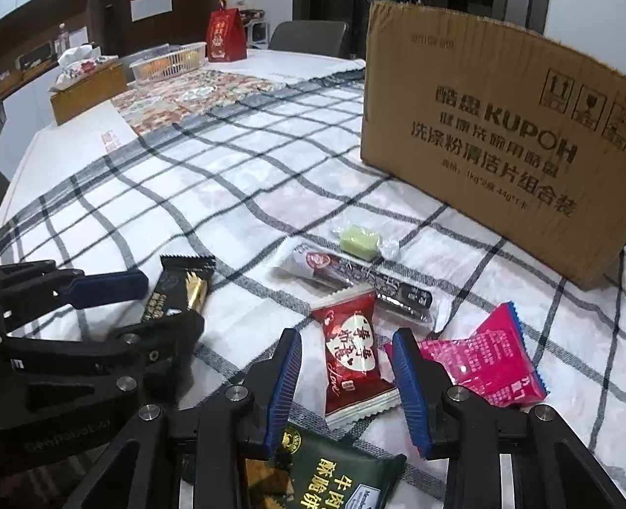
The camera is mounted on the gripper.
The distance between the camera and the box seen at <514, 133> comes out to 14.6 cm.
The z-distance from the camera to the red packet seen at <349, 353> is 12.5 cm.
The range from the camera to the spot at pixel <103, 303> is 14.4 cm.
